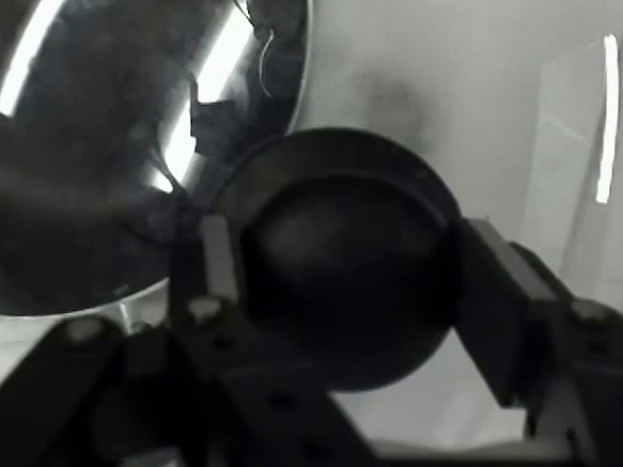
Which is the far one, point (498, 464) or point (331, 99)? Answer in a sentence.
Point (331, 99) is the more distant one.
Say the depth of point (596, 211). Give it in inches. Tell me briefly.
Close to 16.1 inches.
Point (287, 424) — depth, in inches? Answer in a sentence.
That's 3.7 inches.
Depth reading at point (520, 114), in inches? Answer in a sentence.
Point (520, 114) sits about 15.5 inches away.
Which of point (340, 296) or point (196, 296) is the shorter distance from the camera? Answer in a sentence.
Point (196, 296) is nearer the lens.
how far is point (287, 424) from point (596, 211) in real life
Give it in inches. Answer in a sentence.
I get 13.6 inches.
